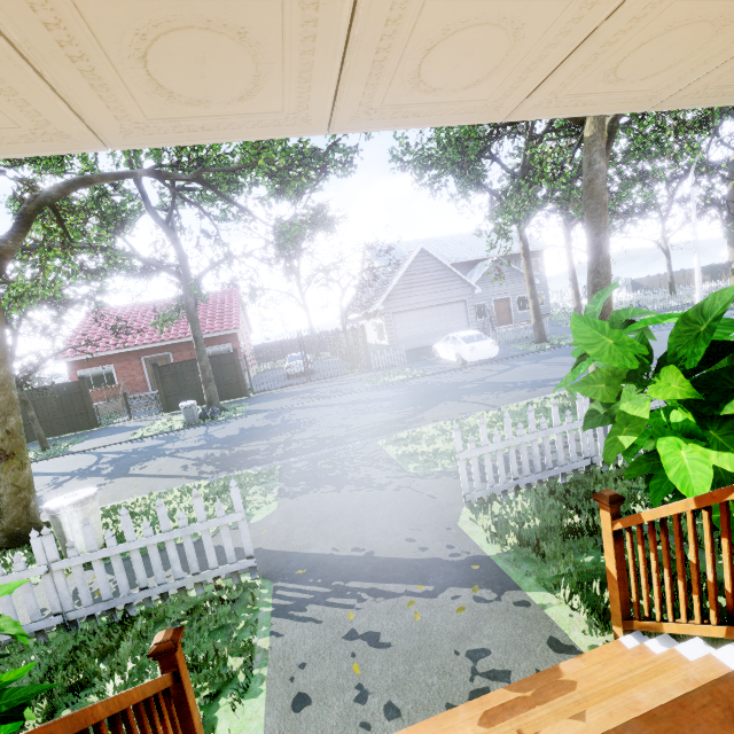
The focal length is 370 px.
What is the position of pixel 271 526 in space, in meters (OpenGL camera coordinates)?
(-1.43, -2.38, -5.46)

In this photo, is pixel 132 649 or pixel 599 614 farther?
pixel 132 649

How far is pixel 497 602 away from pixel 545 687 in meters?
1.06

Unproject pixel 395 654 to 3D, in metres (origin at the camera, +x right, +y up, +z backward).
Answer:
(0.22, -2.29, -2.93)

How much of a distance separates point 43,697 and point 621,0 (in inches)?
227

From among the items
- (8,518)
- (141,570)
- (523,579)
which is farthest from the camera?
(8,518)

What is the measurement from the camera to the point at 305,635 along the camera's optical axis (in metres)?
3.29

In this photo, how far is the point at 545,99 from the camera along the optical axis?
1.90 metres

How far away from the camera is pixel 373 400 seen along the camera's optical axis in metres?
13.4

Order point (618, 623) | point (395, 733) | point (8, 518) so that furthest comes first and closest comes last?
point (8, 518)
point (618, 623)
point (395, 733)

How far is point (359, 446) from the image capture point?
8711mm

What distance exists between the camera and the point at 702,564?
3.26 m

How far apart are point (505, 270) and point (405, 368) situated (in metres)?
15.6

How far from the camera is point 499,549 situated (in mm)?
3984

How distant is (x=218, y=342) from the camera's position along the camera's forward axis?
23.8 metres

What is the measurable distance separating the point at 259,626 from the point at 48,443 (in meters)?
18.0

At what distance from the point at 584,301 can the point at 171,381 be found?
43.5 m

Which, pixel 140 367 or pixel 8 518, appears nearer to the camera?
pixel 8 518

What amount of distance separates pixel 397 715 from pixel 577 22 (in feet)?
12.6

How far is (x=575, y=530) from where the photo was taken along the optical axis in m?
3.95

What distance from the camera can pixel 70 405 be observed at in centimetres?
1733

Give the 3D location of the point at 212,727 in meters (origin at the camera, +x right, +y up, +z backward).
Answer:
(-1.10, -2.58, -2.62)

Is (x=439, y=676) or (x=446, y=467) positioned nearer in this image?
(x=439, y=676)
